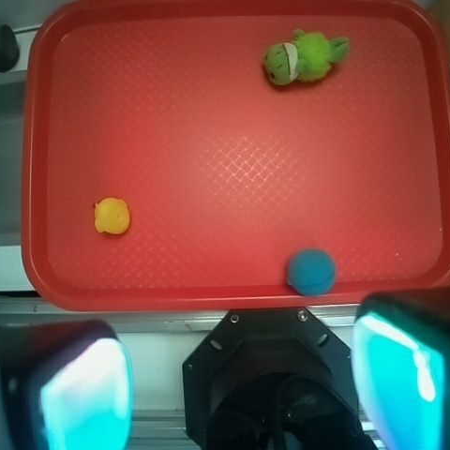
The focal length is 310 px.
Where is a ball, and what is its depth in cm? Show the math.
Position in the image: (312, 271)
Endpoints: (288, 272), (336, 272)
Size in pixels = 336 − 288 = 48 px
Physical size ≈ 4.0 cm
Distance = focal length × physical size / size in pixels = 310 × 4.0 / 48 = 25.8 cm
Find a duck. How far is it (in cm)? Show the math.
Position in the image: (112, 217)
Endpoints: (112, 198), (112, 233)
Size in pixels = 233 − 198 = 35 px
Physical size ≈ 3.1 cm
Distance = focal length × physical size / size in pixels = 310 × 3.1 / 35 = 27.5 cm
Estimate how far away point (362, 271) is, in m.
0.282
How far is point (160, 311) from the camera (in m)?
0.270
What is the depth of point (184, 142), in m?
0.293
